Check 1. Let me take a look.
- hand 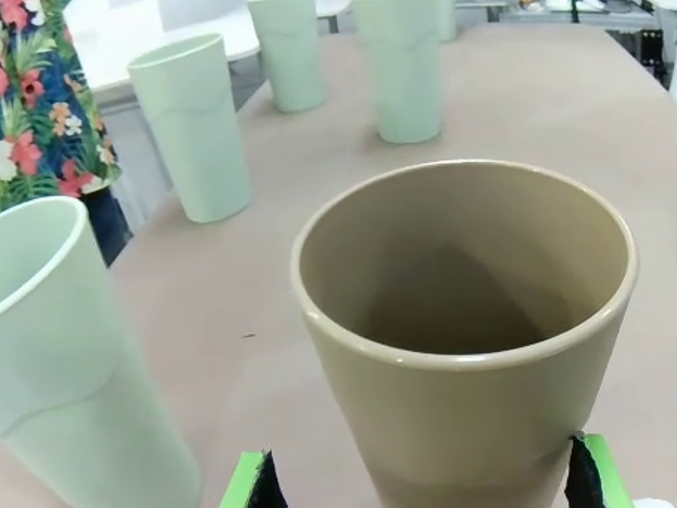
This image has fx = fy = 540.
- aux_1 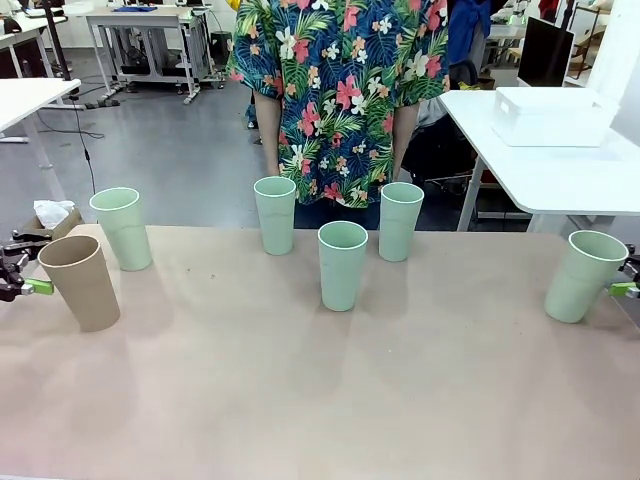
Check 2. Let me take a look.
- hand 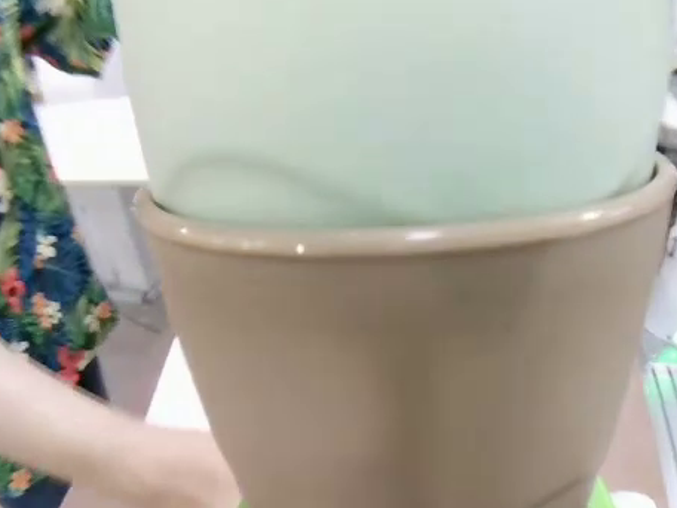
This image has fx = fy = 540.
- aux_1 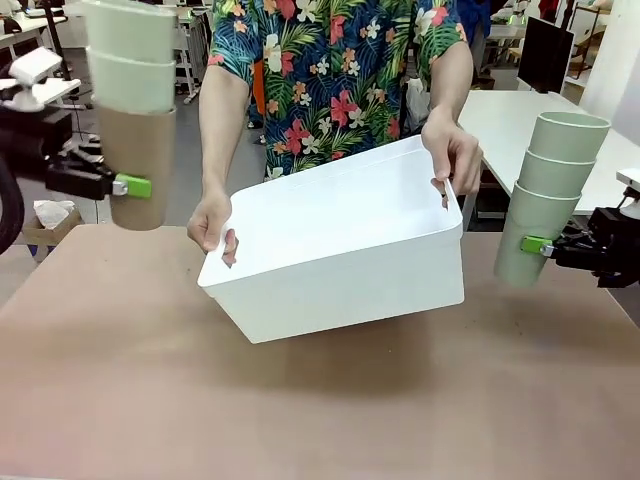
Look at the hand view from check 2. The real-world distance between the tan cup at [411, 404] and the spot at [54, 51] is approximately 667mm.
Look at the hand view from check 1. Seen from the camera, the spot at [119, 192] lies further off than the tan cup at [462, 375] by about 2197mm.
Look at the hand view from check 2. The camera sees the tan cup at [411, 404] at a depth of 59mm.
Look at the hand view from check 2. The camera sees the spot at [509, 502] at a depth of 68mm.
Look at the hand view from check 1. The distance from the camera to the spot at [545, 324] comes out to 175mm.
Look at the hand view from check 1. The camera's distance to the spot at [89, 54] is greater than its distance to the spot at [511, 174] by 1147mm.
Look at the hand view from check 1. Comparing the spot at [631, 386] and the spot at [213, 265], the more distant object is the spot at [213, 265].
